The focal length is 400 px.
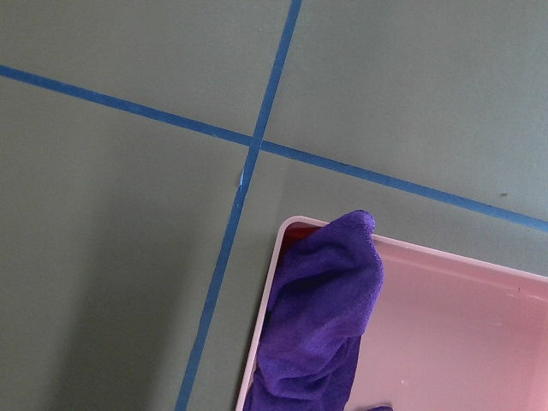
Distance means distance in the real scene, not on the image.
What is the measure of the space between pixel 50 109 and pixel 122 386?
272 millimetres

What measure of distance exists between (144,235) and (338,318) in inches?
7.94

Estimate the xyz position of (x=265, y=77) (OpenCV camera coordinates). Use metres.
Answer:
(-0.009, -0.129, 0.402)

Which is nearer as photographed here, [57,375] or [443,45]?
[57,375]

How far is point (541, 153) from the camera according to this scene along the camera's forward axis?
42.4cm

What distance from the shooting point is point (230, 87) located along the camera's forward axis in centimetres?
39.8

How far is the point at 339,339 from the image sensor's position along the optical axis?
335 mm

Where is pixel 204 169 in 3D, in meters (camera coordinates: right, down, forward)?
(-0.069, -0.034, 0.389)

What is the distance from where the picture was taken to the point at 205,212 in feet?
1.267

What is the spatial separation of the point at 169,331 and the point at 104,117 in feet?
0.708

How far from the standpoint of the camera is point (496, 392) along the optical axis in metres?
0.396

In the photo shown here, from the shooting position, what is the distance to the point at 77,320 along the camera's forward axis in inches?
14.47

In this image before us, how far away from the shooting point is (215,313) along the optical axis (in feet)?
1.246

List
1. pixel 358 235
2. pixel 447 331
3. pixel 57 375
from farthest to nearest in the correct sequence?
pixel 447 331, pixel 57 375, pixel 358 235

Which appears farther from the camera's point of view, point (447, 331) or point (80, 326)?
point (447, 331)

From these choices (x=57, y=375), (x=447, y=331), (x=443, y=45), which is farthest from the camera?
(x=443, y=45)

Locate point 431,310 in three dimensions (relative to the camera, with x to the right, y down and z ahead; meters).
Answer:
(0.158, 0.107, 0.396)

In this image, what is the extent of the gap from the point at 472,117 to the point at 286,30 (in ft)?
0.712

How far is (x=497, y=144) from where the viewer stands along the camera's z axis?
0.421 meters

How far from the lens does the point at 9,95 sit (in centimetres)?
37.8

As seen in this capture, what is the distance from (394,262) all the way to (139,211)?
256 millimetres

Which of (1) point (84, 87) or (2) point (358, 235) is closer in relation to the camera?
(2) point (358, 235)

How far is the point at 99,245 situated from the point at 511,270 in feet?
1.339
